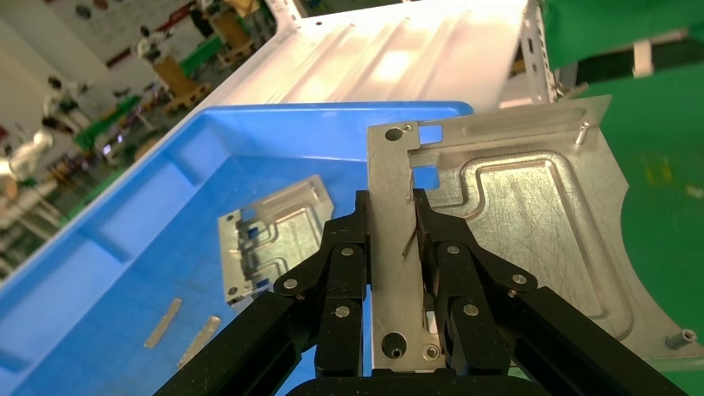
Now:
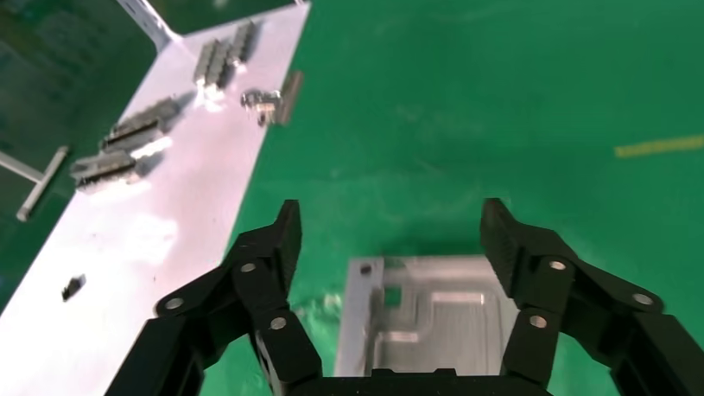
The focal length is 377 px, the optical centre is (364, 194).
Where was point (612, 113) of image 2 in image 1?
out of view
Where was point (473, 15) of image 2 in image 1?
out of view
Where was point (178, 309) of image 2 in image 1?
on the gripper
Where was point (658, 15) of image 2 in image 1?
out of view
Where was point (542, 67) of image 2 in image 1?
out of view
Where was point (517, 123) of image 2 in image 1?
out of view
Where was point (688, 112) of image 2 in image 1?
out of view
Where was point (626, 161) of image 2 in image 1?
out of view
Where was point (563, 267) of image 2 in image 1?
on the gripper
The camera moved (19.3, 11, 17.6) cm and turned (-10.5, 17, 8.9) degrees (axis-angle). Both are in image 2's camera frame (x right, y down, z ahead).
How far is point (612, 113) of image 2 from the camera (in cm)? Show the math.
In image 1: out of view, so can't triangulate
Depth ≈ 26.5 cm
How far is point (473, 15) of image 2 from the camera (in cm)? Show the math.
In image 1: out of view, so can't triangulate
Depth ≈ 36.7 cm
